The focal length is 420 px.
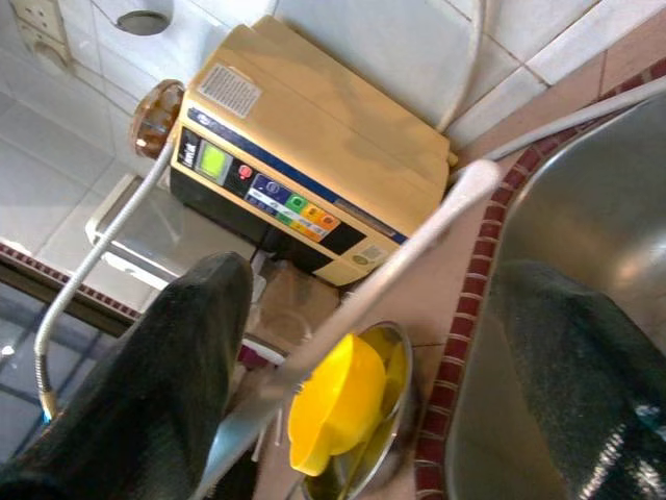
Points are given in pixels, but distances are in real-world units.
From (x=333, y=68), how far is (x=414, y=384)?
32.1 centimetres

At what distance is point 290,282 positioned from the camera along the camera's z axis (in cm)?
55.7

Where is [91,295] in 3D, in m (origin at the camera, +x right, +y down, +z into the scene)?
(-0.497, 0.107, 0.865)

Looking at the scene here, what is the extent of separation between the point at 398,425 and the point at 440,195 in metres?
0.235

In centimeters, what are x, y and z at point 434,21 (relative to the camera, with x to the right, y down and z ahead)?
(9.8, -20.7, 38.6)

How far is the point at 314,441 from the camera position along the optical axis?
0.311 m

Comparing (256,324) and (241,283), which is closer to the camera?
(241,283)

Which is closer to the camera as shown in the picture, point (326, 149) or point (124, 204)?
point (326, 149)

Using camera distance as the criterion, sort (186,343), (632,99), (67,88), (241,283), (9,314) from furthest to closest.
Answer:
(9,314) > (67,88) > (632,99) > (241,283) > (186,343)

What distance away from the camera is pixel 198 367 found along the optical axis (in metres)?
0.069

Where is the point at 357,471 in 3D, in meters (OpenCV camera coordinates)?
(0.020, 0.167, 0.304)

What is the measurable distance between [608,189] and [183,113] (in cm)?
37.6

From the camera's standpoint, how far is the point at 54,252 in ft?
2.808

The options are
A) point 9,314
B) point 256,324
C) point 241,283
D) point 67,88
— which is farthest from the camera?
point 9,314

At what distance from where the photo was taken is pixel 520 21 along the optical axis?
1.161ft

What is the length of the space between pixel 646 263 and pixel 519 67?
8.19 inches

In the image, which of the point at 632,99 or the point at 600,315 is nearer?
the point at 600,315

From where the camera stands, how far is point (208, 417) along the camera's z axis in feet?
0.240

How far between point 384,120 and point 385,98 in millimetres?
38

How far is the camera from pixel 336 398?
0.313m

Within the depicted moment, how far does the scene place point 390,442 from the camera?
286 mm

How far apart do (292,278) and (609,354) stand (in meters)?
0.507

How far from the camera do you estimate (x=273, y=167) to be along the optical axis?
1.314 feet
